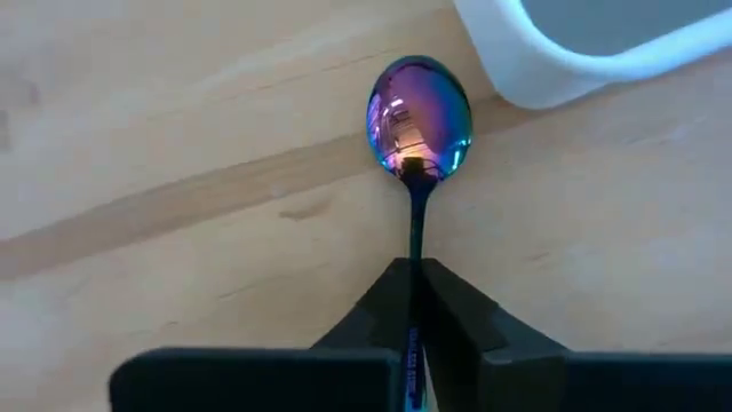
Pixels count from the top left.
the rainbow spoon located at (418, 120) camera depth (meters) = 0.10
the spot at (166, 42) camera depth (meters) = 0.12
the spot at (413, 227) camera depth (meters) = 0.11
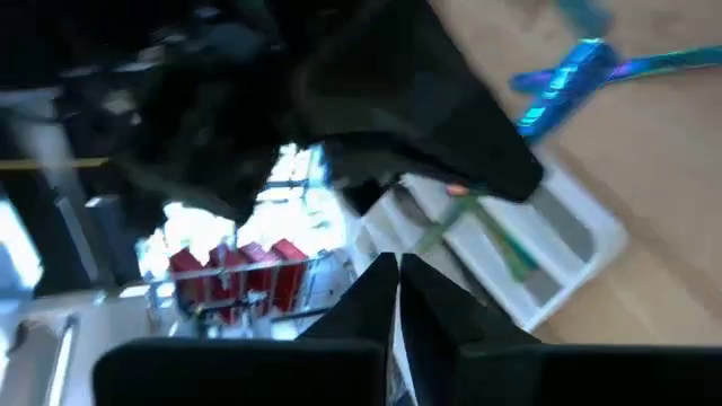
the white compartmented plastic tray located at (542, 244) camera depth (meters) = 0.30
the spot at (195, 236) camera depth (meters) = 3.27
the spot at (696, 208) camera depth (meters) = 0.21
